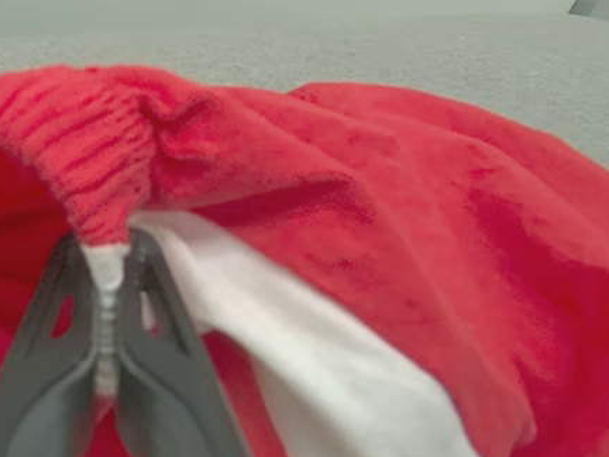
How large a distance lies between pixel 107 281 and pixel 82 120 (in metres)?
0.021

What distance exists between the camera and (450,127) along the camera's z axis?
239 millimetres

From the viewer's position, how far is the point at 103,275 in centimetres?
8.2

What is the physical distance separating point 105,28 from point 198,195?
614 millimetres

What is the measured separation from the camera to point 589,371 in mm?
186

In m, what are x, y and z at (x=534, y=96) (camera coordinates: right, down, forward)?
(0.118, -0.071, 0.418)

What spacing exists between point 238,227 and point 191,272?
1.1 cm

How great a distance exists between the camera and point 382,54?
1.339 ft

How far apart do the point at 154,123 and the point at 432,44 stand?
1.241ft

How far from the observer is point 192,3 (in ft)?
2.321

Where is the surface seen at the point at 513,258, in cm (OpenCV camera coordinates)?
(5.2, 0.8, 20.4)

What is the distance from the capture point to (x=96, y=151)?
85 millimetres

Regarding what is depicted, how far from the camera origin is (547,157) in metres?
0.241

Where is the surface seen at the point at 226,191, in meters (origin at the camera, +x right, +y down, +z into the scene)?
(-0.011, -0.006, 0.102)

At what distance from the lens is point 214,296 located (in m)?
0.104

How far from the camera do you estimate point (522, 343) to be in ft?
0.617
